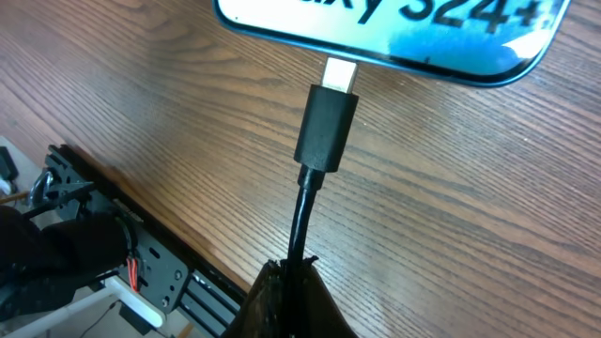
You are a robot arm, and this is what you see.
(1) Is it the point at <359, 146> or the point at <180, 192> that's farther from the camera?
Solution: The point at <180, 192>.
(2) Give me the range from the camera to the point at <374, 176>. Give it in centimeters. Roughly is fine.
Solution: 25 cm.
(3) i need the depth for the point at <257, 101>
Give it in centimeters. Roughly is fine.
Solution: 28 cm.
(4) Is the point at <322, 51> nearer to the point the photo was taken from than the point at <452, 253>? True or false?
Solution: True.
